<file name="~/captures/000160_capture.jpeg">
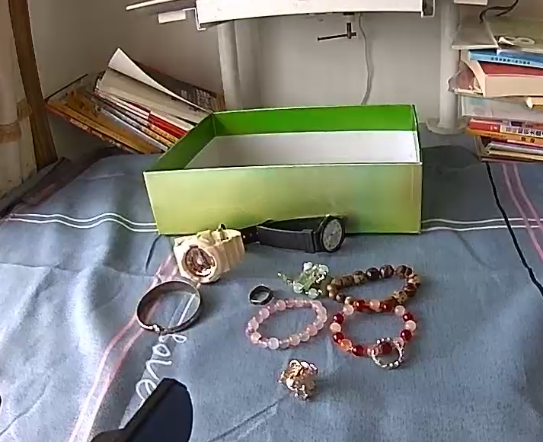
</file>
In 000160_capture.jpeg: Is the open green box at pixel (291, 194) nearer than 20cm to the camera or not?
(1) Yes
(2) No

(2) No

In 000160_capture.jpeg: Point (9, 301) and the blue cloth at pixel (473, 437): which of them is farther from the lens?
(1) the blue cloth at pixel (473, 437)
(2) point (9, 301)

(2) point (9, 301)

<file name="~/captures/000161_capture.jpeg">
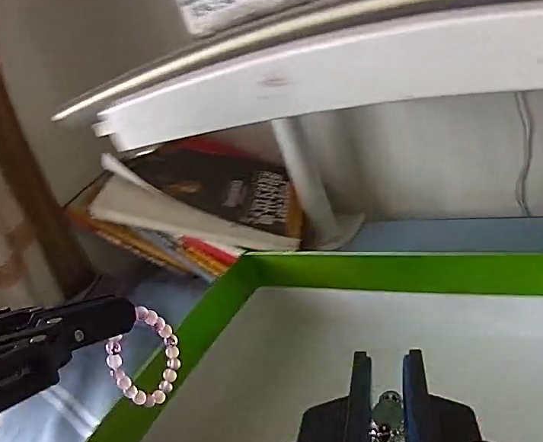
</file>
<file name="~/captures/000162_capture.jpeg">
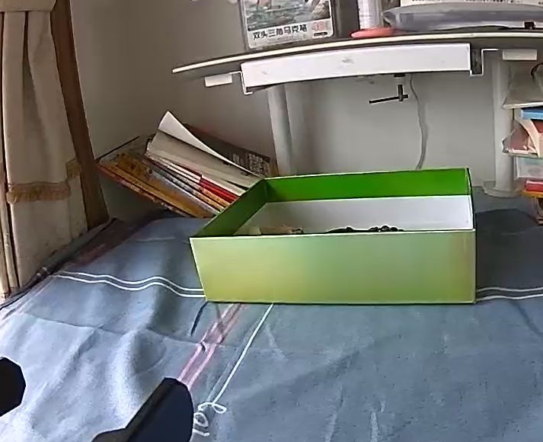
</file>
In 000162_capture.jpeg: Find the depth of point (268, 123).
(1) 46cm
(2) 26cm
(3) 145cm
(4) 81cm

(4) 81cm

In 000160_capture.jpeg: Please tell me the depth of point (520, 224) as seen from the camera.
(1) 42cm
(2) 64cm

(1) 42cm

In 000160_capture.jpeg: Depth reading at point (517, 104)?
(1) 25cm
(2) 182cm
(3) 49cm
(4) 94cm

(3) 49cm

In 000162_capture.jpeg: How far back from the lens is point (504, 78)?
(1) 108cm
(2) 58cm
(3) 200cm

(2) 58cm

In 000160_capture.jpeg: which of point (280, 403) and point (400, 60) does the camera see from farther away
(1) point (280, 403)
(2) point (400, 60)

(2) point (400, 60)

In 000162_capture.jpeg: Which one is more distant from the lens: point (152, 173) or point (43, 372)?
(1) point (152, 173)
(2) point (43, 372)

(1) point (152, 173)

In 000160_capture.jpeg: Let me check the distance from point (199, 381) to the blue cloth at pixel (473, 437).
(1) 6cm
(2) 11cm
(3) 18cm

(3) 18cm

